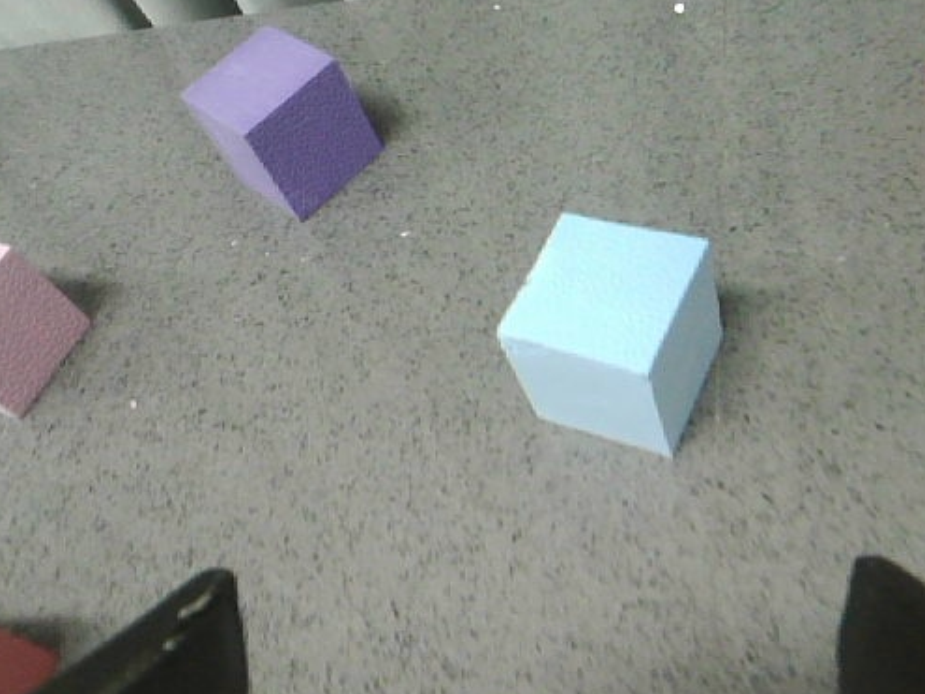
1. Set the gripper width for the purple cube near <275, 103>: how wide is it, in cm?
It measures about 7.5 cm.
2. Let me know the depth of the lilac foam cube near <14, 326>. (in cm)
Roughly 43.2 cm.
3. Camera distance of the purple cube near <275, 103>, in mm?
Looks like 434 mm.
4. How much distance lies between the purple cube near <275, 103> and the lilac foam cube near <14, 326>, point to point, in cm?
About 15.9 cm apart.
